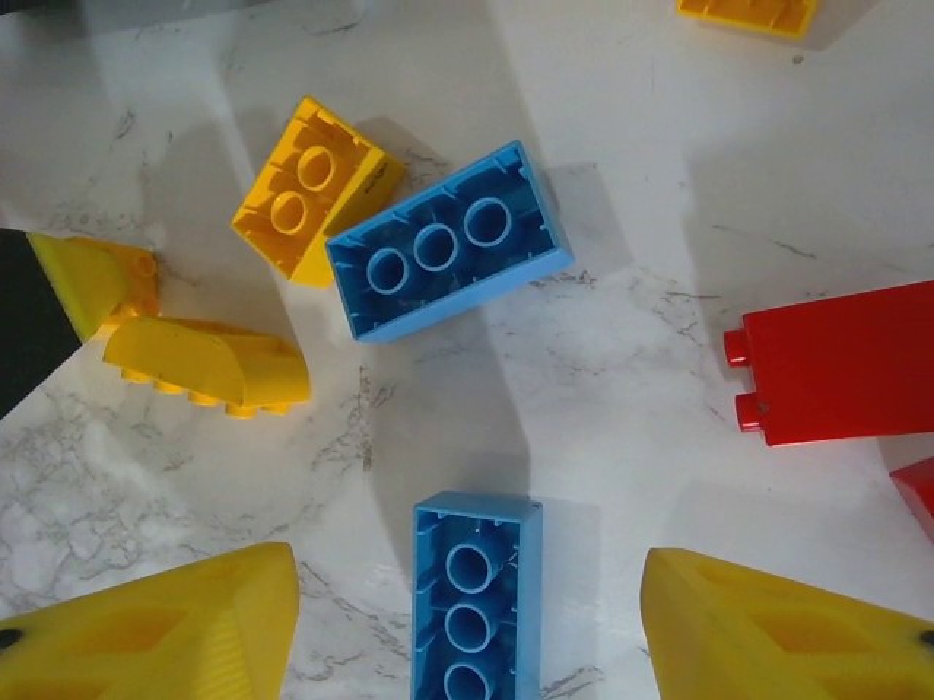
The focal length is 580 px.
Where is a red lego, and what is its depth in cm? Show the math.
Location: (841, 365)
Edges: (827, 299), (841, 438)
Span in pixels = sqrt((841 - 827)**2 + (438 - 299)**2) = 140 px
Real span ~ 3.1 cm
Distance from the camera = focal length * real span / span in pixels = 580 * 3.1 / 140 = 12.8 cm
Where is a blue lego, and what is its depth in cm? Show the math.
Location: (475, 236)
Edges: (416, 195), (469, 307)
Span in pixels = sqrt((469 - 416)**2 + (307 - 195)**2) = 124 px
Real span ~ 3.4 cm
Distance from the camera = focal length * real span / span in pixels = 580 * 3.4 / 124 = 15.9 cm
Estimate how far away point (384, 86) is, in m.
0.188
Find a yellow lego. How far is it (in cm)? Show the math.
Location: (326, 178)
Edges: (269, 260), (357, 133)
Span in pixels = sqrt((357 - 269)**2 + (260 - 133)**2) = 155 px
Real span ~ 4.7 cm
Distance from the camera = focal length * real span / span in pixels = 580 * 4.7 / 155 = 17.6 cm
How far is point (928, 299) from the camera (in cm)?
12.0
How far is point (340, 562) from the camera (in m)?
0.193
